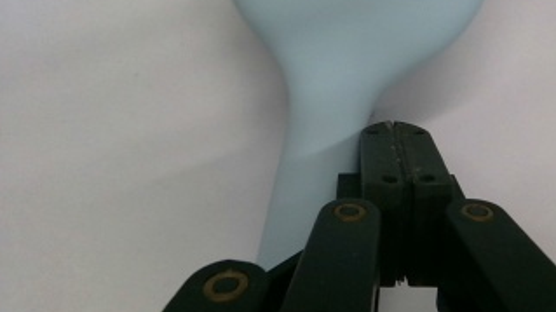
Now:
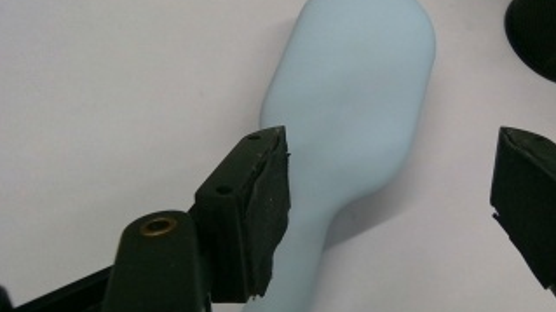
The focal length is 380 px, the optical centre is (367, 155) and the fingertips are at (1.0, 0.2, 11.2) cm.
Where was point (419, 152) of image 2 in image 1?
[490, 20]
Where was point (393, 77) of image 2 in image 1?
out of view
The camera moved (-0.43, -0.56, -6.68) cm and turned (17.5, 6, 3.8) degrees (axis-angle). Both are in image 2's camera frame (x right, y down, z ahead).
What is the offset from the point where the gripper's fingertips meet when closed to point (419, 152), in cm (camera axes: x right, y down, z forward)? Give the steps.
In image 1: (490, 20)
Lens distortion: small, but there's too little parallax to triangulate reliably
Depth ≈ 21.4 cm
Right of the camera = (x − centre x) × depth ÷ focal length = (419 − 367) × 21.4 ÷ 380 = 2.9 cm
Down from the camera = (y − centre y) × depth ÷ focal length = (152 − 155) × 21.4 ÷ 380 = -0.2 cm
From the fingertips = (right, down, depth) − fingertips = (2.9, -0.2, 21.4) − (1.0, 0.2, 11.2) = (1.9, -0.4, 10.2) cm
If I closed now, would that point be between the fingertips? no
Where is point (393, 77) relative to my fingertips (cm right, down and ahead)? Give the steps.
In image 1: out of view, so can't triangulate
Depth ≈ 18.2 cm
Right of the camera = (x − centre x) × depth ÷ focal length = (393 − 367) × 18.2 ÷ 380 = 1.2 cm
Down from the camera = (y − centre y) × depth ÷ focal length = (77 − 155) × 18.2 ÷ 380 = -3.7 cm
From the fingertips = (right, down, depth) − fingertips = (1.2, -3.7, 18.2) − (1.0, 0.2, 11.2) = (0.2, -3.9, 7.0) cm
If I closed now, would that point be between the fingertips? no
